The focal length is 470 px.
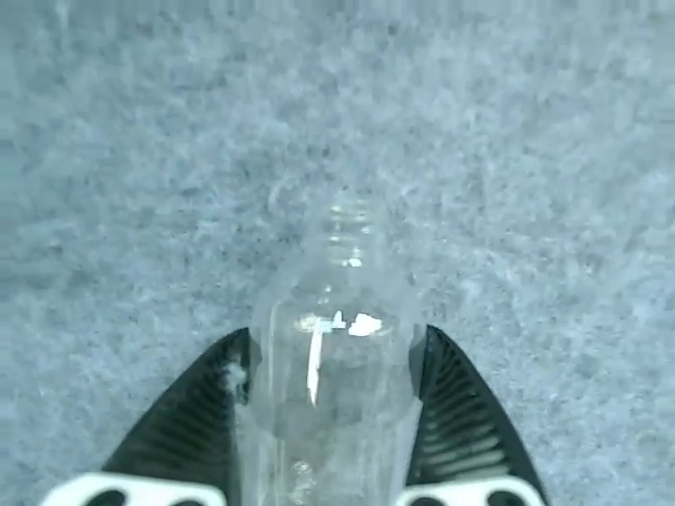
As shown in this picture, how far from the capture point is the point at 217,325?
138 millimetres

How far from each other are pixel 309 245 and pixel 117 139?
57 millimetres

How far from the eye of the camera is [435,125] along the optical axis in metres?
0.126

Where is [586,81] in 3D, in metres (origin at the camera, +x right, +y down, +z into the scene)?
(0.062, -0.045, 0.124)

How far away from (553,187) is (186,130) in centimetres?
10.0

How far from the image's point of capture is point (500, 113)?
125 millimetres

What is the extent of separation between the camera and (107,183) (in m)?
0.127

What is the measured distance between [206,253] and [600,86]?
11.4 cm

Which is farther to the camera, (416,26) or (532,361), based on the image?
(532,361)

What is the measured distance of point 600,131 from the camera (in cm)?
12.8

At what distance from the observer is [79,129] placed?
0.123 meters

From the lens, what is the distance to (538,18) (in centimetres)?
12.0

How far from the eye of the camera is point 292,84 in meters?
0.122

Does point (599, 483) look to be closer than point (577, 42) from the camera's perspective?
No

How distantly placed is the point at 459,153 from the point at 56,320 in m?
0.122

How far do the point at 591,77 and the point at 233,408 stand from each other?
11.9 centimetres

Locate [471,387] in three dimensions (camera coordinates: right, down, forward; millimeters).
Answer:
(25, 28, 98)

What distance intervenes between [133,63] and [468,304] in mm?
110

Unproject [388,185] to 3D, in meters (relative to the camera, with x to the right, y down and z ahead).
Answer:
(0.011, -0.019, 0.129)

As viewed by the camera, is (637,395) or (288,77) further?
(637,395)

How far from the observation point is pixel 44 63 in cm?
11.8
